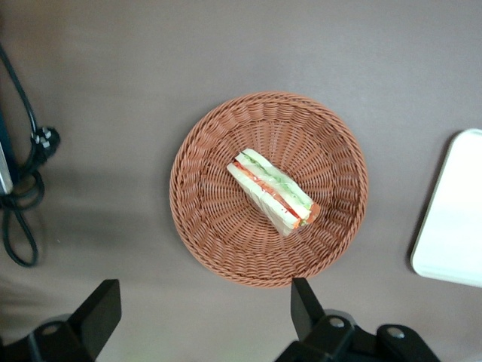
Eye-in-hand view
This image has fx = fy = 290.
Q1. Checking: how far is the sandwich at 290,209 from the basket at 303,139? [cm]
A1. distance from the sandwich at 290,209 to the basket at 303,139 is roughly 13.4 cm

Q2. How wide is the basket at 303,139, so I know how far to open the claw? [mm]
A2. The basket at 303,139 has a width of 290 mm.

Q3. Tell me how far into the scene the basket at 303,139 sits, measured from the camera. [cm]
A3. The distance between the lens and the basket at 303,139 is 45.6 cm.

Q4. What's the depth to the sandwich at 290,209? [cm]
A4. From the viewpoint of this photo, the sandwich at 290,209 is 37.8 cm away.

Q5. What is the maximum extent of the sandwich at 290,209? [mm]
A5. The longest side of the sandwich at 290,209 is approximately 144 mm.

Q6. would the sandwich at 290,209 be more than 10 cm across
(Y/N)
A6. N

